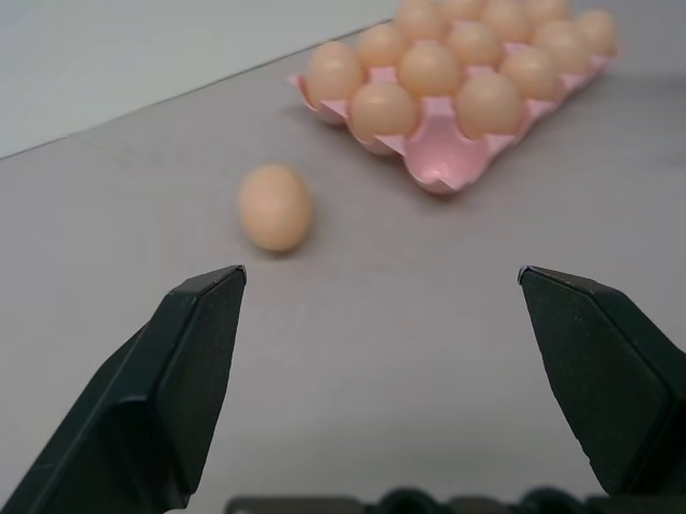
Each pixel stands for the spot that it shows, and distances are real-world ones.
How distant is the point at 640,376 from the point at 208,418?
7.2cm

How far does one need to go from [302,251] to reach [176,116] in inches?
5.83

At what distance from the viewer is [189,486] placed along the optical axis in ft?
0.222

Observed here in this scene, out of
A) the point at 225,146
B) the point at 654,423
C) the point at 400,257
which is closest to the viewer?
the point at 654,423

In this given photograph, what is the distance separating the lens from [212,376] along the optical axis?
0.077 metres

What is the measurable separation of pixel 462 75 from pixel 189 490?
278 millimetres

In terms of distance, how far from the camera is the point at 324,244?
22.7 centimetres

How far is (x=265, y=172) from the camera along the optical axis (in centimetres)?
21.1

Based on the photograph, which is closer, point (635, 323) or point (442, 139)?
point (635, 323)

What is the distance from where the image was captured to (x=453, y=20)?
0.314 m

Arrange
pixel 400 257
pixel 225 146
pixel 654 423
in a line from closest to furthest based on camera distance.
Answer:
1. pixel 654 423
2. pixel 400 257
3. pixel 225 146

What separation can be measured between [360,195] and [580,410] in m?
0.187

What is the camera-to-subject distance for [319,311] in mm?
203

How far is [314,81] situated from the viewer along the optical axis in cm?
26.2

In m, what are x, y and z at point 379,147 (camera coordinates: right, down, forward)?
(0.021, -0.065, 0.243)

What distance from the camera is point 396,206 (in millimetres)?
246

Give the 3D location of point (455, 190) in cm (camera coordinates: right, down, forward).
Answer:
(6.2, -3.9, 23.3)

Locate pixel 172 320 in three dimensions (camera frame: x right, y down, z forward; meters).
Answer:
(-0.028, 0.010, 0.069)

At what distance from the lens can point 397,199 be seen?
24.9 cm

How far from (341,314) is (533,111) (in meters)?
0.174

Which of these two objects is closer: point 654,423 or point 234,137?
point 654,423

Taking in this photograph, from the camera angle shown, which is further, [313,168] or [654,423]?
[313,168]

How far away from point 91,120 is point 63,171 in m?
0.050
